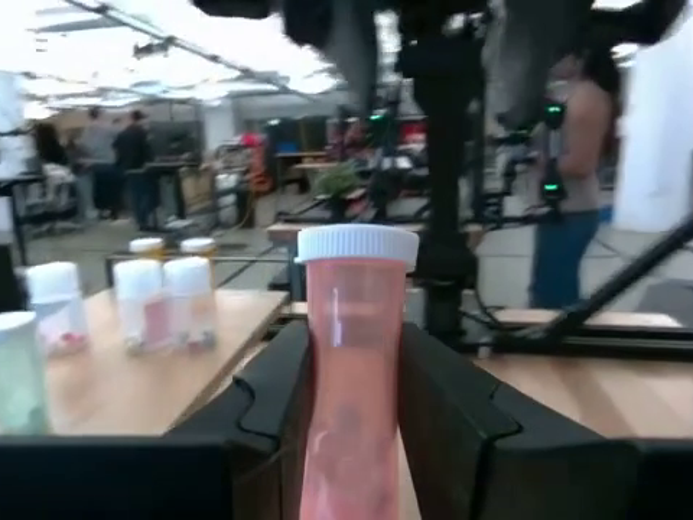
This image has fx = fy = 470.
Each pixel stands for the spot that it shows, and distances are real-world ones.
how far is it the spot at pixel 429,305 to the spot at pixel 338,468
about 589 mm
Say the depth of the spot at pixel 146,94.
about 4748 mm
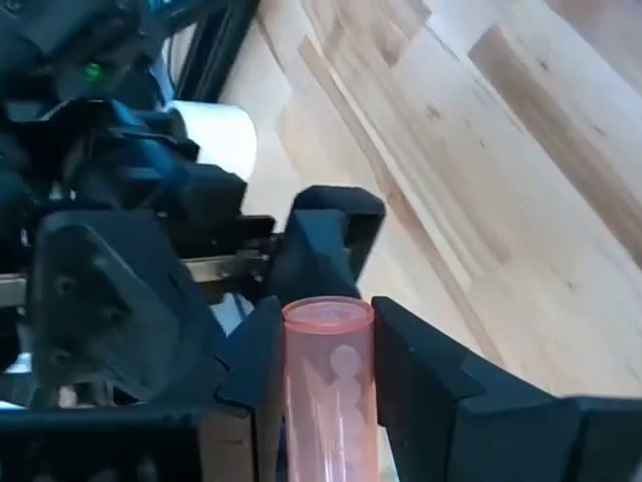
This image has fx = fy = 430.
how far is it the spot at pixel 471,370 to the spot at pixel 492,121
about 217 mm
Say the depth of the spot at pixel 574,107.
about 222 mm
